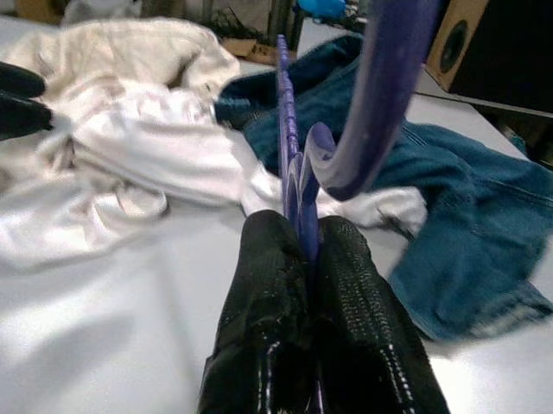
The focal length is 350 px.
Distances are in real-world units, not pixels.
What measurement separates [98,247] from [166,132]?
10.7 cm

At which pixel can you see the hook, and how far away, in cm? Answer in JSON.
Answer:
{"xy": [380, 96], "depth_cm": 4.8}

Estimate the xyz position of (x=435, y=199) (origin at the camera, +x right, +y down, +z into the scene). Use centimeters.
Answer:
(13.2, -0.5, 29.0)

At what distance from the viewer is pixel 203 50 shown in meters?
0.423

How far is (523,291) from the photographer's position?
0.256 meters

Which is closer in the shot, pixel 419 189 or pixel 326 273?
pixel 326 273

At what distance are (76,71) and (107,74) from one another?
2.25 inches

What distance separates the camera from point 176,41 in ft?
1.358

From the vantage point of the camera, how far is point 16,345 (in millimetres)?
197

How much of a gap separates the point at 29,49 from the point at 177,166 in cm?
26.8

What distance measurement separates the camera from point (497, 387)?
0.227 meters

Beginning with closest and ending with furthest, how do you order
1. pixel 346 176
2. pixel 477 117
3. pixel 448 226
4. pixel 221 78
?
pixel 346 176
pixel 448 226
pixel 221 78
pixel 477 117

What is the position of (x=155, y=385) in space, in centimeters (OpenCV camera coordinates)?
(-6.8, 10.0, 19.2)

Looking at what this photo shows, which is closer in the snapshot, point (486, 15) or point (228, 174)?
point (228, 174)

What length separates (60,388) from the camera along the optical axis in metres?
0.184

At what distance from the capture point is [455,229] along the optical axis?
26.7 centimetres

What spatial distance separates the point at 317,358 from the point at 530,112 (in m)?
0.959

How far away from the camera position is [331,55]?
32.2 cm
